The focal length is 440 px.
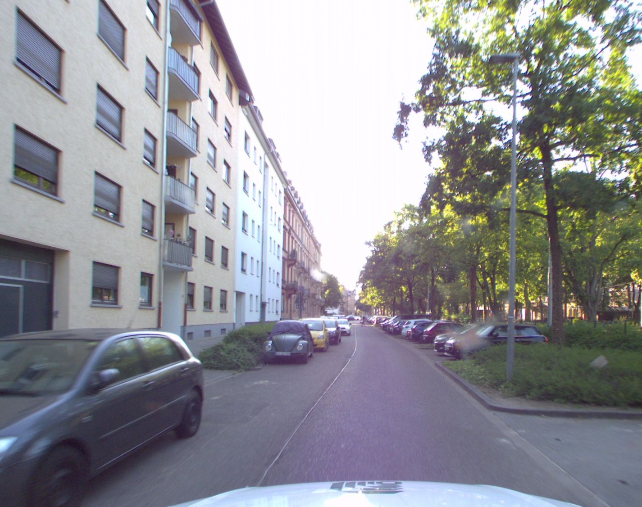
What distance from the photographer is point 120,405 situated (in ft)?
13.6

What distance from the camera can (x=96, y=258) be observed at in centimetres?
1431

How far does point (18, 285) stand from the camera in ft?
38.4

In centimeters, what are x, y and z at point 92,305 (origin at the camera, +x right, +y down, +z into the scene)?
(-693, 166, 1406)

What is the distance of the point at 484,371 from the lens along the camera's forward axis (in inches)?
387

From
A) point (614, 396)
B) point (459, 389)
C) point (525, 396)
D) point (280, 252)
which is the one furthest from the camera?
point (280, 252)

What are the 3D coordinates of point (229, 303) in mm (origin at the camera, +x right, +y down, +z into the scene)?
(-5960, 3447, 29777)

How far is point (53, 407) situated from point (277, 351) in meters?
11.3

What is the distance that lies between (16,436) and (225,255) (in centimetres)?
2650

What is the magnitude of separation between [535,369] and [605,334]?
14.8 m

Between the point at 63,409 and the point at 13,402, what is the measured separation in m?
0.40

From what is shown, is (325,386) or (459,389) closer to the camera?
(459,389)

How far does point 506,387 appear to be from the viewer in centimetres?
836

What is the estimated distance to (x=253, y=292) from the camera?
119 feet

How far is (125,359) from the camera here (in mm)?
4668

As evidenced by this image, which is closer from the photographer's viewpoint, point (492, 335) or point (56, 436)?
point (56, 436)

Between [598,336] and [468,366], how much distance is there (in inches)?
483

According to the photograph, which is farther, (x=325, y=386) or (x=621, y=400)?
(x=325, y=386)

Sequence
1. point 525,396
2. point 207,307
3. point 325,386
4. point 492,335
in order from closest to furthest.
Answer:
point 525,396, point 325,386, point 492,335, point 207,307

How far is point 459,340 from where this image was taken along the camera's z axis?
50.3 feet

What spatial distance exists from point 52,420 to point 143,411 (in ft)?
4.08

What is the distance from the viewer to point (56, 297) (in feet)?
42.0

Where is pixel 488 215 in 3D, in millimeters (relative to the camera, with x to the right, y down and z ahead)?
(4937, -1065, 12589)
